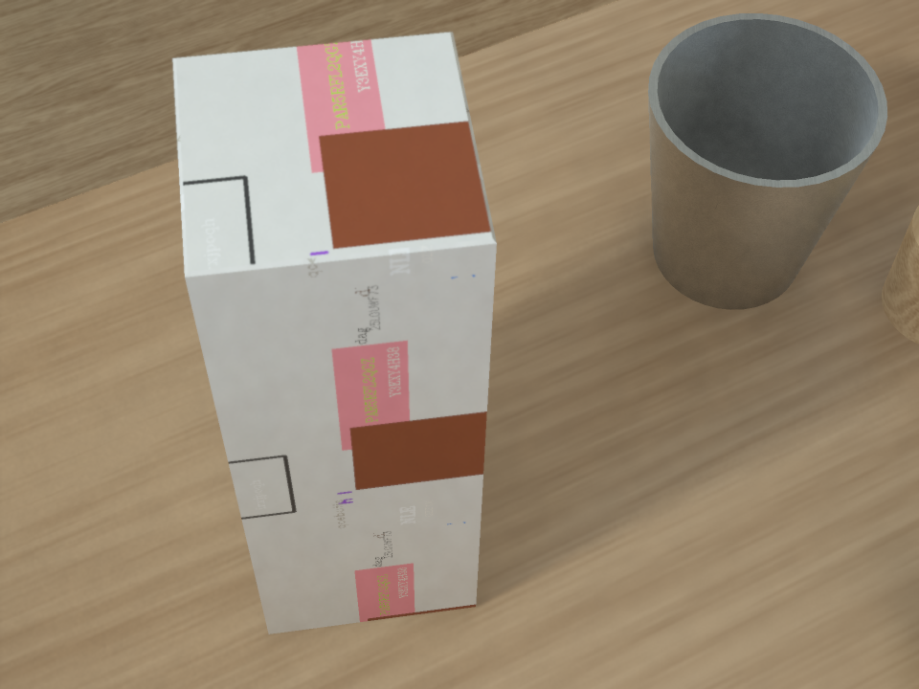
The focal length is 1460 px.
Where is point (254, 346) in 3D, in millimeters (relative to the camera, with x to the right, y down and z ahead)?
(-47, 1, 331)

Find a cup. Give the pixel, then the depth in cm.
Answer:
(756, 127), 53.8 cm

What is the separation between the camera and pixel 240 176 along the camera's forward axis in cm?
32.1

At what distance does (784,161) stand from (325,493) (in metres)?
0.242

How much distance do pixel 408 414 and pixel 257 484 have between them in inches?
1.89

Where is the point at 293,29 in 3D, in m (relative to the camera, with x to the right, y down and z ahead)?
(-0.211, -0.401, 1.853)

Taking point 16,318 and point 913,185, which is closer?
point 16,318

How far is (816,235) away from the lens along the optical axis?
1.656 ft

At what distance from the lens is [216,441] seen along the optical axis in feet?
1.648

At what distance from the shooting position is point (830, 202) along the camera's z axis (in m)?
0.482

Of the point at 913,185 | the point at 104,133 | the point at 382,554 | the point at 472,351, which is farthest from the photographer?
the point at 104,133

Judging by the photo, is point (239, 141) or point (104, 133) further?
point (104, 133)

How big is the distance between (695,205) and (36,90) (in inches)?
57.25

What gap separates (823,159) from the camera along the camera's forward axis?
1.716 ft

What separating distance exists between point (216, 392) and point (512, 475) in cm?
17.3

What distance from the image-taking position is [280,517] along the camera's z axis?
15.72 inches

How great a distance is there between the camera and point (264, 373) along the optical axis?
0.341 meters

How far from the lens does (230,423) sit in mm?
356
